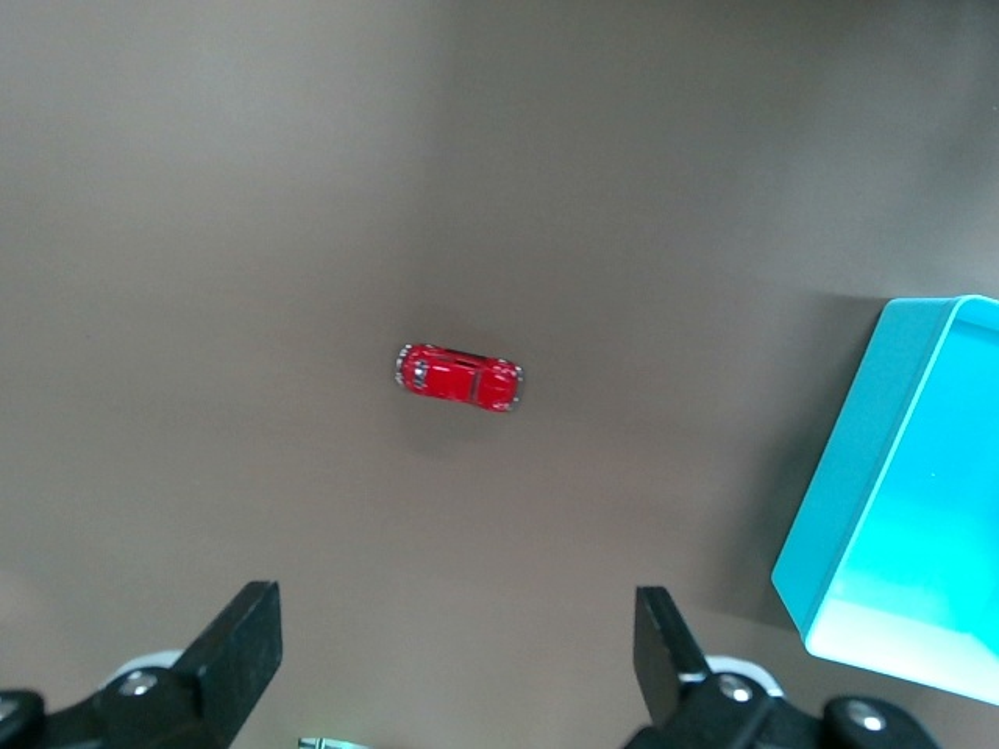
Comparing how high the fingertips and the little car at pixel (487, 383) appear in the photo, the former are lower.
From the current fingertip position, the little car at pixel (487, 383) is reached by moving 0.0 inches to the right, 0.5 inches up and 14.1 inches forward.
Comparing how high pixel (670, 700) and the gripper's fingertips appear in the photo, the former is lower.
